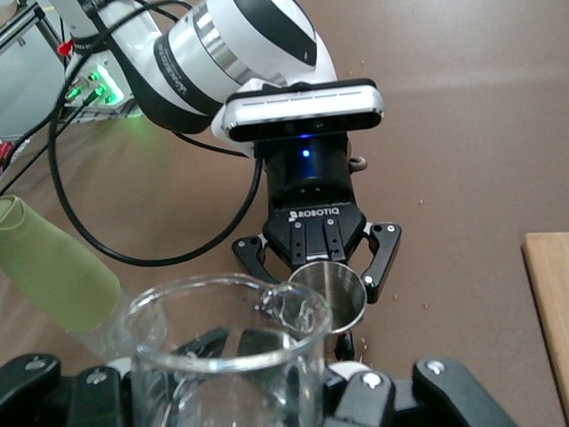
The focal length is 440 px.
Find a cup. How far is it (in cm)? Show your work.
Location: (228, 374)
Opposite edges: (133, 362), (323, 362)
Size in pixels = 323 - 133 = 190 px
Physical size ≈ 4.6 cm
Distance = focal length * physical size / size in pixels = 440 * 4.6 / 190 = 10.7 cm
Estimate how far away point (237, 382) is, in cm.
10.4
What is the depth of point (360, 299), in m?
0.258
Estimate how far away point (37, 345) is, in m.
0.547
